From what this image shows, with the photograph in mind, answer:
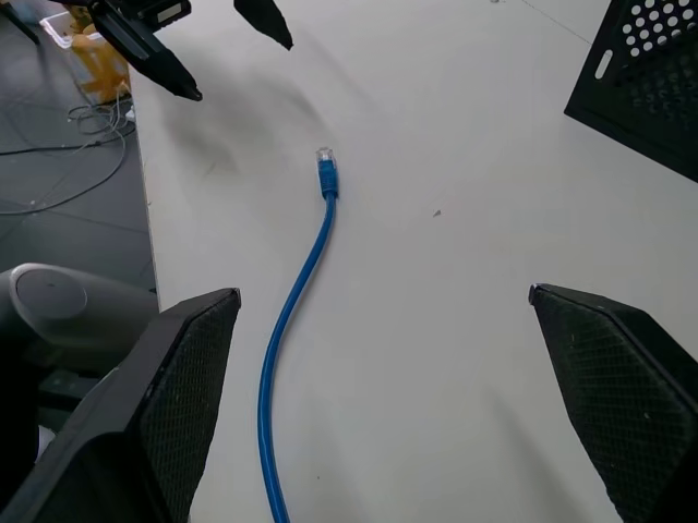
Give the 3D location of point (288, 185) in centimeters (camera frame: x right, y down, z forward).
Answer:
(-3.6, -5.0, 27.6)

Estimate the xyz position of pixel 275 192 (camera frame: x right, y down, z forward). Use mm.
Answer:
(-44, -45, 273)

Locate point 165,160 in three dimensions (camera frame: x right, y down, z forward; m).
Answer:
(-0.124, -0.071, 0.296)

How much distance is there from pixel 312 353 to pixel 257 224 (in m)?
0.092

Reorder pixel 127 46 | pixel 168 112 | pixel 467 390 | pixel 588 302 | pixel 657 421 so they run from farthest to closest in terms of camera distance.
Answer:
pixel 168 112 > pixel 127 46 > pixel 467 390 > pixel 588 302 > pixel 657 421

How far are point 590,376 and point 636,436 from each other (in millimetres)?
14

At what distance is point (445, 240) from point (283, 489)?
0.153 meters

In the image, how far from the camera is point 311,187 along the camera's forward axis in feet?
0.899

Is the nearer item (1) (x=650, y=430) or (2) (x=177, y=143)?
(1) (x=650, y=430)

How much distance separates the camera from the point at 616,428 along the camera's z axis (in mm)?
72

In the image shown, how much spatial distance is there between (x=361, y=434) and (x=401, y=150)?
0.190m

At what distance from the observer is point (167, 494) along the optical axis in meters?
0.063

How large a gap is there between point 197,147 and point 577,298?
27.8cm

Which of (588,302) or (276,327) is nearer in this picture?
(588,302)

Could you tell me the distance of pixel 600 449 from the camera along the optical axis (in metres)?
0.077

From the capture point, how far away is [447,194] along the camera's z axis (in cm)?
26.9

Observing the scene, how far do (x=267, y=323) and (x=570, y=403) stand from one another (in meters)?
0.153

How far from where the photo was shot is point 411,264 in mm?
236

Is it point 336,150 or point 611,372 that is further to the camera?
point 336,150

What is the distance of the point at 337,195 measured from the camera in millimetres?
266

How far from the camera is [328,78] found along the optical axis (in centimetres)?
35.0

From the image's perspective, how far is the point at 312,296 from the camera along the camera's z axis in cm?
22.3

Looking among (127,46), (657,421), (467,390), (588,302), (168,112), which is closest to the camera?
(657,421)
